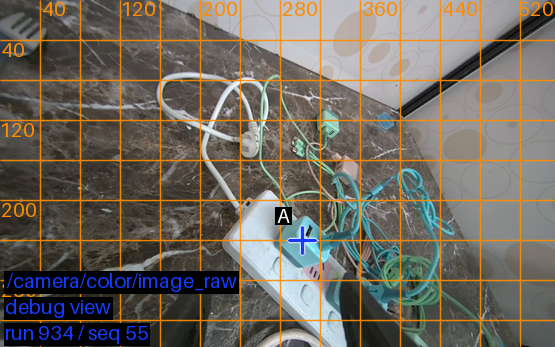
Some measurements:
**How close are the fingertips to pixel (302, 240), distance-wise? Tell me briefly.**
Right now, pixel (302, 240) is 89 millimeters from the gripper tips.

